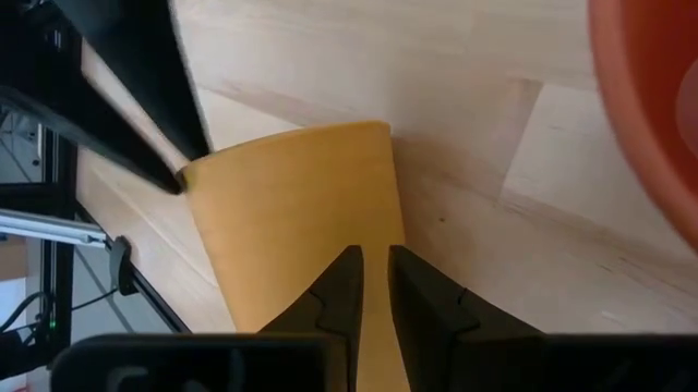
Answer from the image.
Which sits further from the lens, the orange-red cup at pixel column 654, row 120 or the surface at column 120, row 364?
The orange-red cup at pixel column 654, row 120
Estimate how far from the lens the surface at column 359, row 111 is.
About 17.5 cm
Tell me the distance from the viewpoint to the surface at column 149, row 36.
About 10.2 cm
Tell me the distance between the surface at column 548, row 109 and the orange-red cup at pixel column 654, row 120.
About 3.0 cm
Camera-to-surface at column 247, row 192 range?
About 11.1 cm
How far away from the viewer does the surface at column 548, row 109 sit?
About 12.5 cm
distance from camera to the surface at column 609, row 53?
About 10.9 cm
